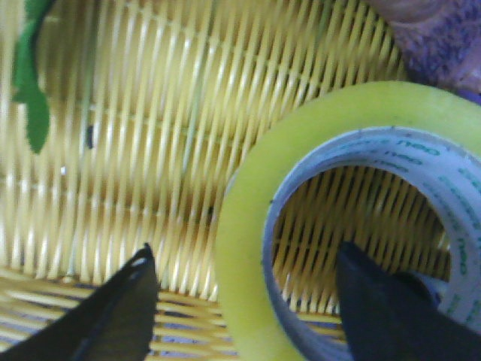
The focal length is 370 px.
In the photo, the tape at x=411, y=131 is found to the right of the gripper.
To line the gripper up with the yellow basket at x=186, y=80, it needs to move 2.5 cm to the left.
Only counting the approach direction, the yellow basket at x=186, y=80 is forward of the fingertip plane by 6.7 cm.
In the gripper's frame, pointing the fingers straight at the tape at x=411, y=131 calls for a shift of 5.7 cm to the right and 4.0 cm up.
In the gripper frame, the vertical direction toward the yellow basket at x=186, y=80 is up.
